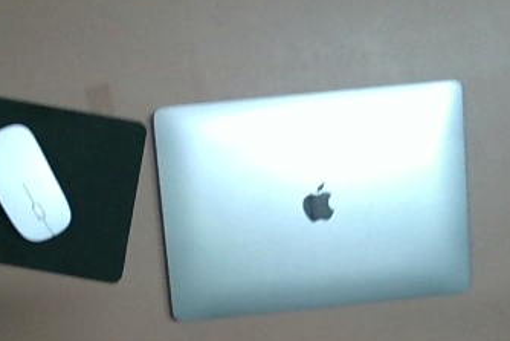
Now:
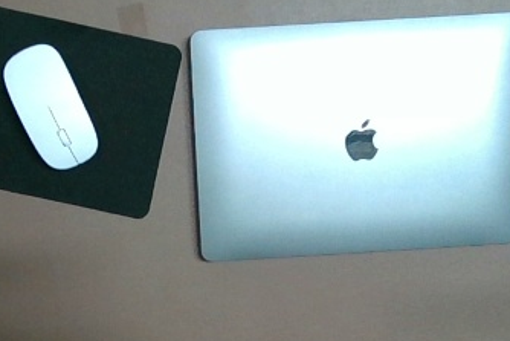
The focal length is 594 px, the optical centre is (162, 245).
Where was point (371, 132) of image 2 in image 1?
[327, 194]
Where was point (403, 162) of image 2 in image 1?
[359, 221]
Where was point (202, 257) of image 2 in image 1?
[174, 318]
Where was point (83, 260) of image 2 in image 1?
[61, 325]
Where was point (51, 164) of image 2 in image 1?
[27, 236]
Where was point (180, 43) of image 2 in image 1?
[145, 119]
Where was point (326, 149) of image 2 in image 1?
[285, 212]
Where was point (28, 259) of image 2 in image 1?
[9, 325]
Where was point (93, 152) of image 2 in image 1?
[67, 223]
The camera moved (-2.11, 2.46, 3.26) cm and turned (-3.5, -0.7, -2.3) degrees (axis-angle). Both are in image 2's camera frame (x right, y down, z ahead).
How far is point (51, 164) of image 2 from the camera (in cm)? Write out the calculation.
Match in image 1: (27, 236)
Lens distortion: small
Corrected for the turn = (27, 236) rotated by (3.5, 0.7, 2.3) degrees = (35, 194)
Shift in y = 194 - 164 = 30 px
Pixels from centre = 194 - 245 = -51 px
Depth = (focal length · move down - pixels from centre · move ahead) / shift = (594 · 2.46 - (-51) · 3.26) / 30 = (1461.24 - (-166.26)) / 30 = 1627.5 / 30 = 54.2 cm
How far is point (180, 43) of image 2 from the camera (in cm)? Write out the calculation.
Match in image 1: (145, 119)
Lens distortion: small
Corrected for the turn = (145, 119) rotated by (3.5, 0.7, 2.3) degrees = (158, 80)
Shift in y = 80 - 43 = 37 px
Pixels from centre = 80 - 245 = -165 px
Depth = (focal length · move down - pixels from centre · move ahead) / shift = (594 · 2.46 - (-165) · 3.26) / 37 = (1461.24 - (-537.9)) / 37 = 1999.14 / 37 = 54.0 cm
